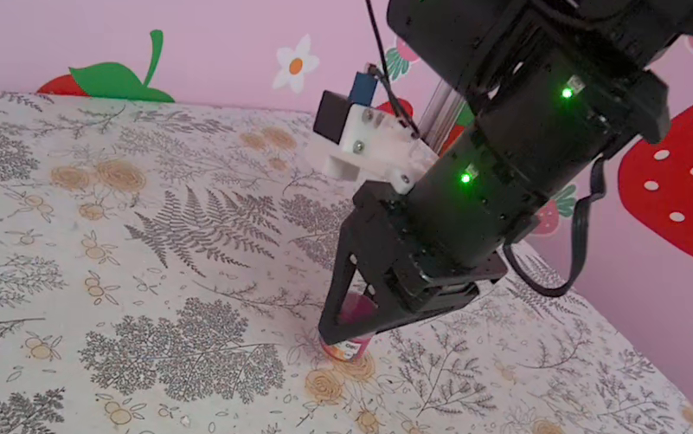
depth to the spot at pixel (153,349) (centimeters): 35.0
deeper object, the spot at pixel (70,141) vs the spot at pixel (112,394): spot at pixel (70,141)
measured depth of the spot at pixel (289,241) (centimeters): 50.3
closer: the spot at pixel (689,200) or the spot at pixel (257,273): spot at pixel (257,273)
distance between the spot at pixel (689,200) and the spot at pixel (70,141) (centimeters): 61.4
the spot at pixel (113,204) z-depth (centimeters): 44.3
